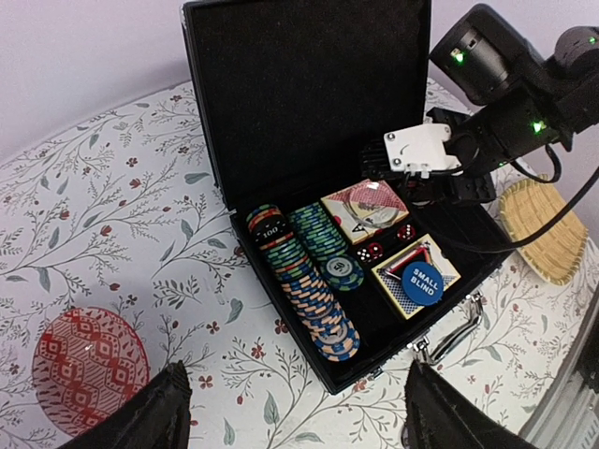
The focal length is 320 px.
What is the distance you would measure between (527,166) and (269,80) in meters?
0.518

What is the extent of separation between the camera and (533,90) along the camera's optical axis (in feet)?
0.615

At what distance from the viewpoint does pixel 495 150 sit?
237mm

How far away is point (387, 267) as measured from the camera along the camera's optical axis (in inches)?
12.59

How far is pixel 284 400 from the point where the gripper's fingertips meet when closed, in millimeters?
206

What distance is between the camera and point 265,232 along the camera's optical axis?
31.7cm

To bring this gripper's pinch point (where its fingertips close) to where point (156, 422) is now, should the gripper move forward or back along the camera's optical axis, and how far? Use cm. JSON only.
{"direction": "back", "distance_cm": 2.6}

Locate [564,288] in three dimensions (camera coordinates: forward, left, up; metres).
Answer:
(0.360, -0.408, -0.104)

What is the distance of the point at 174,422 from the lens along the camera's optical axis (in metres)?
0.079

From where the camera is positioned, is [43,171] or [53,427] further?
[43,171]

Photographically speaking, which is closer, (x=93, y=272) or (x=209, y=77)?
(x=209, y=77)

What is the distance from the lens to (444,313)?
29.0 cm

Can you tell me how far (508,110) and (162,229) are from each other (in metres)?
0.367

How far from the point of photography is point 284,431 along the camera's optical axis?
0.812 feet

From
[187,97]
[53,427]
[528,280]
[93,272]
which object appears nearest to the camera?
[53,427]

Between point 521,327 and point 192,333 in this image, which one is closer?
point 192,333

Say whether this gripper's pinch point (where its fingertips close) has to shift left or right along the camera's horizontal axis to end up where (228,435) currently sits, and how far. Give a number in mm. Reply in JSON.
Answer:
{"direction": "left", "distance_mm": 62}

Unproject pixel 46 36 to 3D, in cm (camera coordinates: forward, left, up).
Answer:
(29.7, 34.9, 25.5)

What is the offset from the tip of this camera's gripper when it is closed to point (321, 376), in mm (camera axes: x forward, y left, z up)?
(162, -21, -85)

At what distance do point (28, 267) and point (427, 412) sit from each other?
424 millimetres

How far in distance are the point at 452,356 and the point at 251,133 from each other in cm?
31.8

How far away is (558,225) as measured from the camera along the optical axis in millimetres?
407

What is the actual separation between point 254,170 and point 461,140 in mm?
209

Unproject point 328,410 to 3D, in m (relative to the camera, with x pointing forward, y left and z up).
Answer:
(0.263, -0.030, -0.179)

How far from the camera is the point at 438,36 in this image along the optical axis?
57.9 cm

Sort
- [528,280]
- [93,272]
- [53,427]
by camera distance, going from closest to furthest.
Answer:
[53,427], [93,272], [528,280]

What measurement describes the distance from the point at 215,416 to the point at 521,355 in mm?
356
